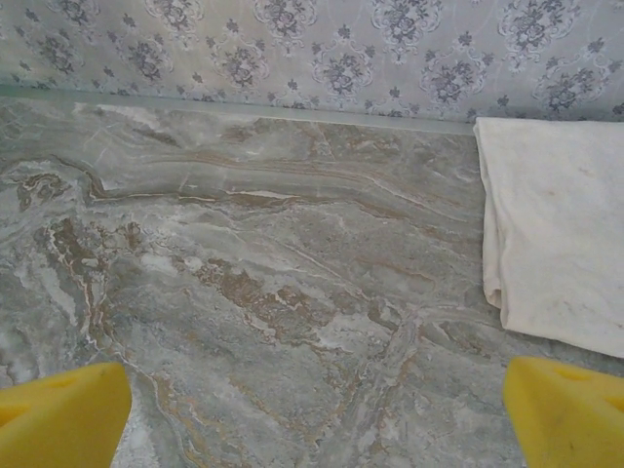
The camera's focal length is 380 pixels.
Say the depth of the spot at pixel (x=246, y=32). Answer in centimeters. 39.0 cm
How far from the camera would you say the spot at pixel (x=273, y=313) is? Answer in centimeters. 30.1 cm
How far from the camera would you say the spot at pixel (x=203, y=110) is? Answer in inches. 17.4 in
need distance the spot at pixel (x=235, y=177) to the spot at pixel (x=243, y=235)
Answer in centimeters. 7.1 cm
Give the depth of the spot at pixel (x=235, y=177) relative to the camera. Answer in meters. 0.381 m
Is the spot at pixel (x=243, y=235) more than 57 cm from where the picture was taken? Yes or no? No
